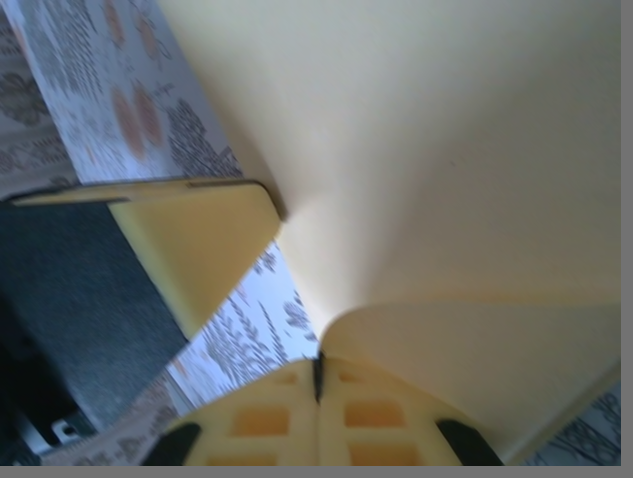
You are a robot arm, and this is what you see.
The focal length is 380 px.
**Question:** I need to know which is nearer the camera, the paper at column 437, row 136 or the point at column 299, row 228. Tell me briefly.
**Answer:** the paper at column 437, row 136

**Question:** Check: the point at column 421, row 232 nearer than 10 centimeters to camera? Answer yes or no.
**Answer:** yes

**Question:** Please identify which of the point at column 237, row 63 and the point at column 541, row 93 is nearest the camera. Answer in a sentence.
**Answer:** The point at column 541, row 93 is in front.

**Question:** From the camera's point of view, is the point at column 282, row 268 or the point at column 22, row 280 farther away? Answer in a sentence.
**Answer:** The farther one is the point at column 282, row 268.

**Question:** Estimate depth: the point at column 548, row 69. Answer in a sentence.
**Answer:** The point at column 548, row 69 sits about 4.6 centimeters away.

